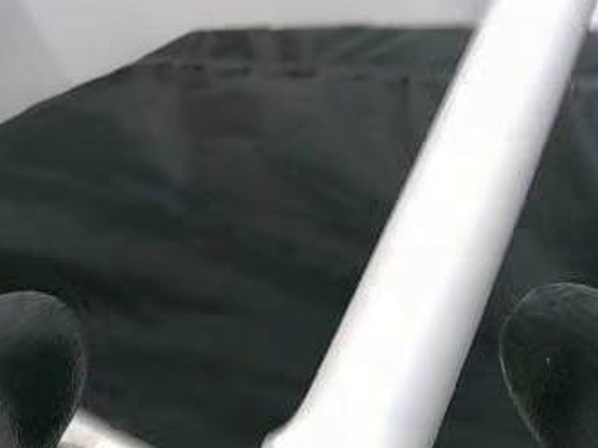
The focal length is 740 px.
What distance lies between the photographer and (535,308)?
0.095 meters

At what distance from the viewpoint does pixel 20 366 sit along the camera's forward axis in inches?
3.02

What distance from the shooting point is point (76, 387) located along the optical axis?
9.8 centimetres

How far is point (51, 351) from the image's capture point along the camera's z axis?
3.30 inches

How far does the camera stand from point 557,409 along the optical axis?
0.291 feet

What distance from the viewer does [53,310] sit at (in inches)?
3.39
